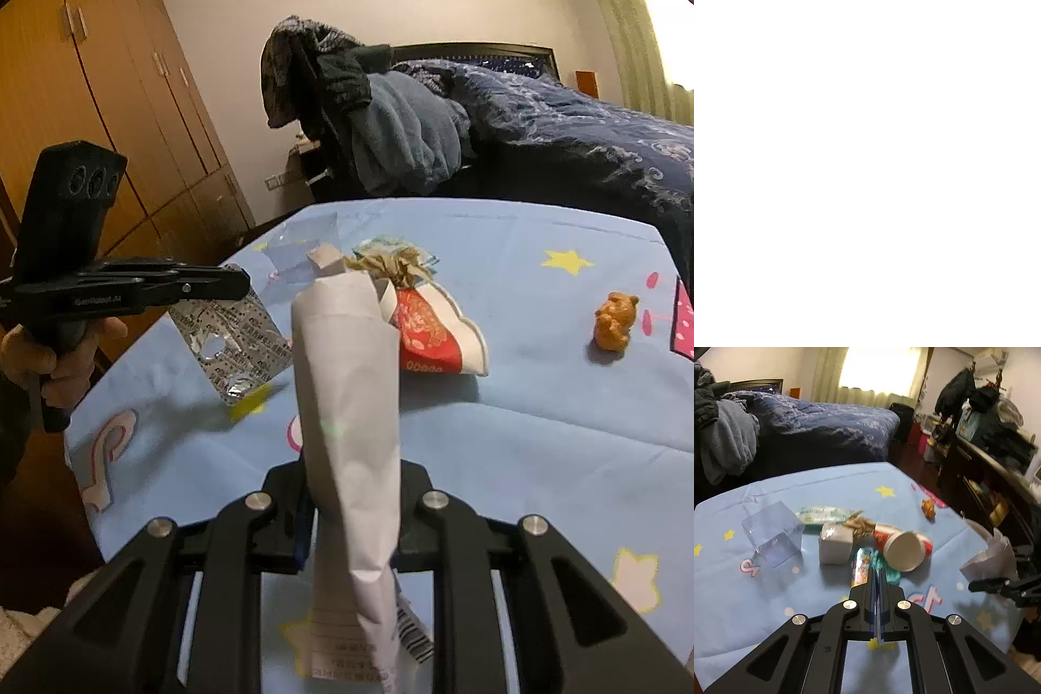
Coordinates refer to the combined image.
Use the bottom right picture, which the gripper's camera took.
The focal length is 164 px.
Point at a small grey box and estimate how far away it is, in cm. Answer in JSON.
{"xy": [835, 545], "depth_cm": 17.6}
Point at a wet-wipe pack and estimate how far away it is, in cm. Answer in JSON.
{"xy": [822, 514], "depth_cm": 24.2}
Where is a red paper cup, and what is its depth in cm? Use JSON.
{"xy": [903, 550], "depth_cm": 19.9}
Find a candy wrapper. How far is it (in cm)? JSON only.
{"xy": [861, 566], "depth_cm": 19.9}
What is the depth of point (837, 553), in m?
0.19
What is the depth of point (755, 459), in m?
0.59
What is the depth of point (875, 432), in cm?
62.0
